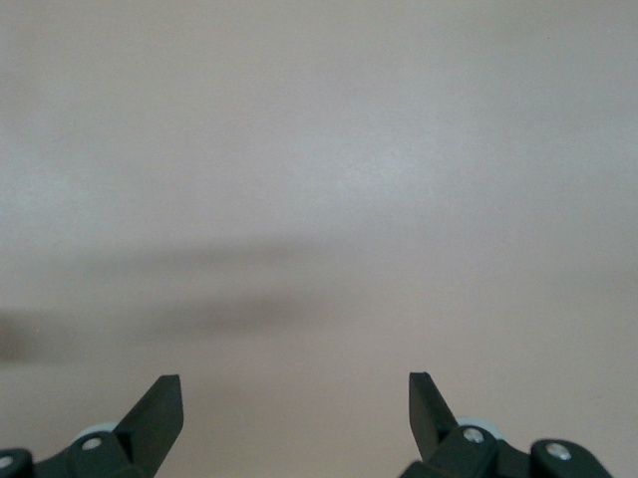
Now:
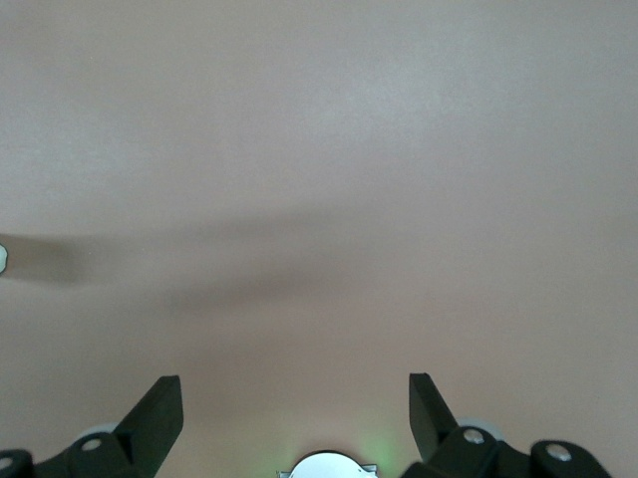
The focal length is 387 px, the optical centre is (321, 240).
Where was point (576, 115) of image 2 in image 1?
[570, 222]
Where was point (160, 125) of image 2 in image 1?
[138, 200]
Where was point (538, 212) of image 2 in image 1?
[532, 318]
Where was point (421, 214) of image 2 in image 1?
[410, 313]
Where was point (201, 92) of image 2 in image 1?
[187, 169]
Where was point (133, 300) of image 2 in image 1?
[82, 388]
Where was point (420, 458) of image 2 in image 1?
on the gripper
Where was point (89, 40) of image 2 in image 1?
[72, 106]
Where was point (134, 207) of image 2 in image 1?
[97, 284]
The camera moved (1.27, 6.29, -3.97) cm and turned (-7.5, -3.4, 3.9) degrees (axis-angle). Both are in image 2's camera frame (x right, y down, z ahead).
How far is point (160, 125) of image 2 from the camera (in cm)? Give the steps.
In image 1: (138, 200)
Lens distortion: small
Without the rotation = (138, 200) rotated by (7.5, 3.4, -3.9) degrees = (158, 161)
Shift in y = 161 - 125 = 36 px
Pixels from centre = 161 - 240 = -79 px
Depth = (focal length * move down - pixels from centre * move ahead) / shift = (387 * 6.29 - (-79) * (-3.97)) / 36 = (2434.23 - 313.63) / 36 = 2120.6 / 36 = 58.9 cm
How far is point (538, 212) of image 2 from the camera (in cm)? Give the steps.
In image 1: (532, 318)
Lens distortion: small
Without the rotation = (532, 318) rotated by (7.5, 3.4, -3.9) degrees = (562, 253)
Shift in y = 253 - 212 = 41 px
Pixels from centre = 253 - 240 = 13 px
Depth = (focal length * move down - pixels from centre * move ahead) / shift = (387 * 6.29 - 13 * (-3.97)) / 41 = (2434.23 - (-51.61)) / 41 = 2485.84 / 41 = 60.6 cm
